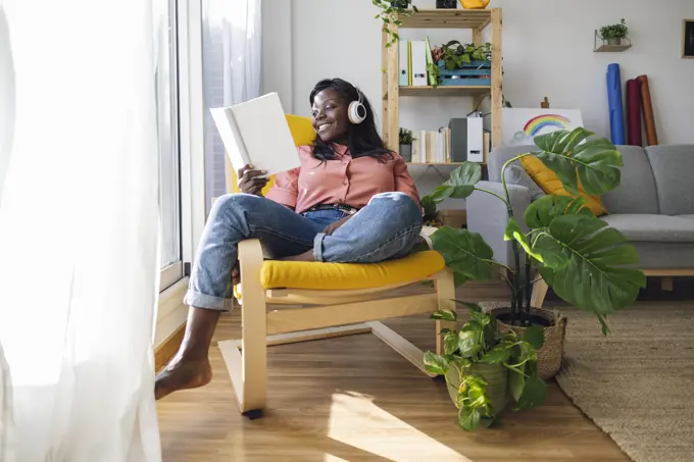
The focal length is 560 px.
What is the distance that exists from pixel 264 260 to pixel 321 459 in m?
0.58

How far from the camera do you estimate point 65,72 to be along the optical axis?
78cm

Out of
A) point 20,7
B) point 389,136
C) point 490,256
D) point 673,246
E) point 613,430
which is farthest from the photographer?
point 389,136

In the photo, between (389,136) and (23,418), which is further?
(389,136)

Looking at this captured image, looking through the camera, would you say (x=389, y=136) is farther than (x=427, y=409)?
Yes

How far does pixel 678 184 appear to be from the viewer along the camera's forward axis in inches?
119

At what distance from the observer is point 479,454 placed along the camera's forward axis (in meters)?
1.21

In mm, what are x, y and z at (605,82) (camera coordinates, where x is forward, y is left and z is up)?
(3697, -1705, 982)

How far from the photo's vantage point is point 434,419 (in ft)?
4.56

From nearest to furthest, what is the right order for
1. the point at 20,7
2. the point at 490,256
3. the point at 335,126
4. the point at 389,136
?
1. the point at 20,7
2. the point at 490,256
3. the point at 335,126
4. the point at 389,136

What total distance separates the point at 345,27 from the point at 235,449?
293 centimetres

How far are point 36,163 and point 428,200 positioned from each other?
3.90 feet

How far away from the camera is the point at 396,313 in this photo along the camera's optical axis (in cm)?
159

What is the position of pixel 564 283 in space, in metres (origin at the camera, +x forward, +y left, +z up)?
(1.38, -0.53, -0.13)

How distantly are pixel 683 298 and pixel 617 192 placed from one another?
0.63m

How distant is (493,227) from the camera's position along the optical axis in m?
2.52

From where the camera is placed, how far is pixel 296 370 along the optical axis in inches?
68.7

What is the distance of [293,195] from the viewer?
6.72ft

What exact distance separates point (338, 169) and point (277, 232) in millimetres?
470

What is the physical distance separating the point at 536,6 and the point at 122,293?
3.57 m

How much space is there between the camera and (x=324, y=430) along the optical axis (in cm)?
133

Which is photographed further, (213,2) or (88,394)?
(213,2)

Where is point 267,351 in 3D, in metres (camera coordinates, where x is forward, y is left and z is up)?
(1.95, 0.27, -0.42)
